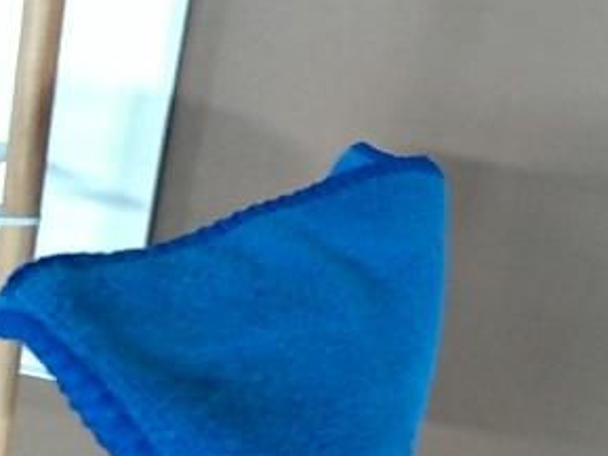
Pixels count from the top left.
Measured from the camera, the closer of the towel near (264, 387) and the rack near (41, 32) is the towel.
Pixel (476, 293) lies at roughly 440 millimeters from the camera.
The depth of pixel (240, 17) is 416 millimeters.
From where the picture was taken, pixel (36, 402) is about 475 millimeters away.
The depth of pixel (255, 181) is 435 millimeters.
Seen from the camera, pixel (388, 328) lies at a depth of 148 millimeters.
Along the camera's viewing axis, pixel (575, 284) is 434 millimeters out.
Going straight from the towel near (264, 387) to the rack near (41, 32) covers 226 millimeters.
